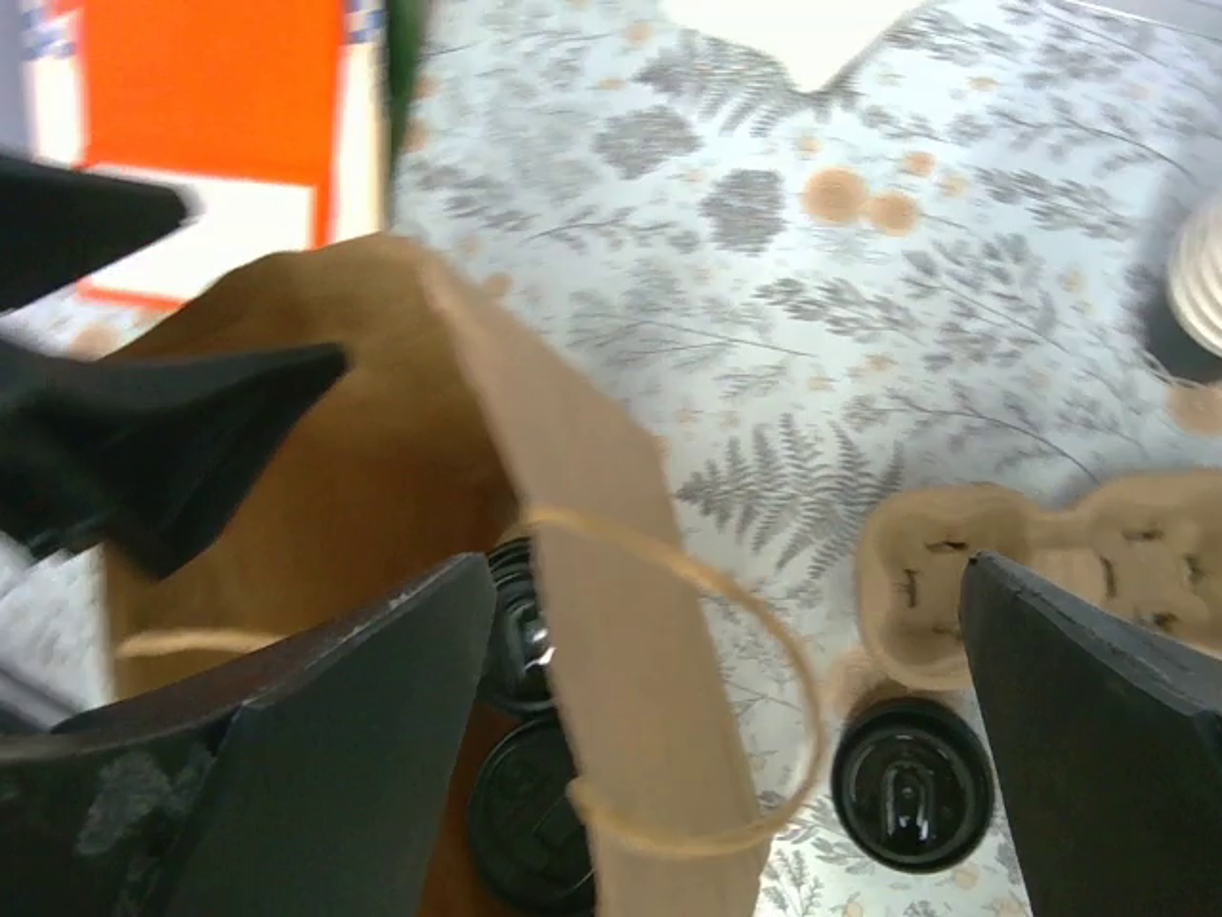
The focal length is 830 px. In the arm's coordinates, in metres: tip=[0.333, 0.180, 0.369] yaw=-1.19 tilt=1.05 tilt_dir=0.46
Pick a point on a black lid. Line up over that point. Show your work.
Black lid: at (911, 772)
Going straight down, the gripper lands at: (819, 599)
Gap right in the image ≈ 0.049 m
Gap up in the image ≈ -0.093 m
Image right, in the arm's axes = (cos(yaw), sin(yaw)) = (cos(-1.19), sin(-1.19)) = (0.372, -0.928)
Image up, in the arm's axes = (-sin(yaw), cos(yaw)) = (0.928, 0.372)
Move = gap right · image right + gap up · image up = 0.049 · (0.372, -0.928) + (-0.093) · (0.928, 0.372) = (-0.068, -0.080) m
Target = tip + move = (0.333, 0.180) + (-0.068, -0.080) = (0.265, 0.100) m
Length of the move = √((-0.068)² + (-0.080)²) = 0.105 m
Lined up before the move (within 0.02 m)? 0.105 ≥ 0.02, so no
